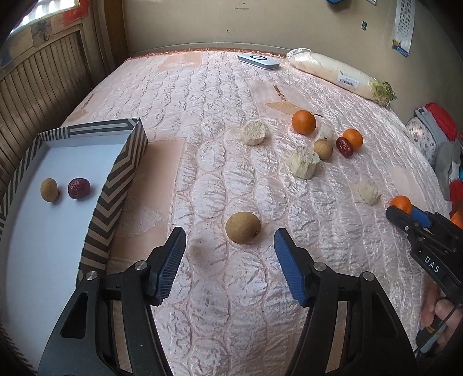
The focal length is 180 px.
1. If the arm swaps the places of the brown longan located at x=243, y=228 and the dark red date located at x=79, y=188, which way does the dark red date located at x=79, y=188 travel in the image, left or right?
right
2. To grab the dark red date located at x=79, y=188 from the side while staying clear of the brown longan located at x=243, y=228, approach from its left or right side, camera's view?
left
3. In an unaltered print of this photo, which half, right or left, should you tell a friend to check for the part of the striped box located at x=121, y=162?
left
